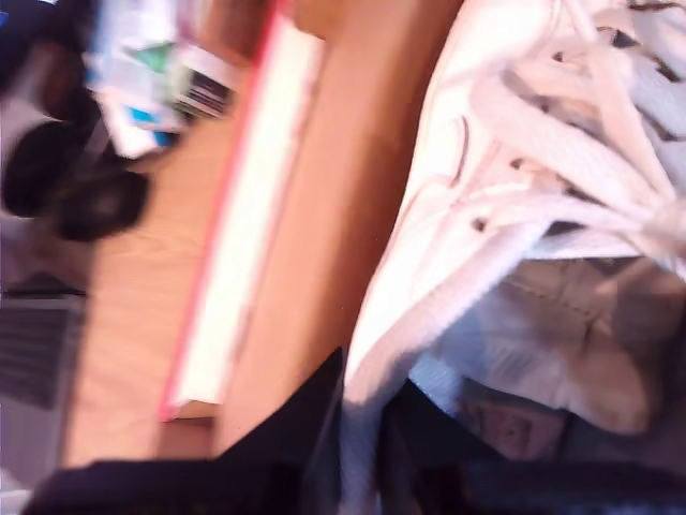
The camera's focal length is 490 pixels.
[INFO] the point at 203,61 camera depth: 44.6 cm
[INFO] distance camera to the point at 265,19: 44.7 cm
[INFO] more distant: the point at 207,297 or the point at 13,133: the point at 13,133
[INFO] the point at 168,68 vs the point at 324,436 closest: the point at 324,436
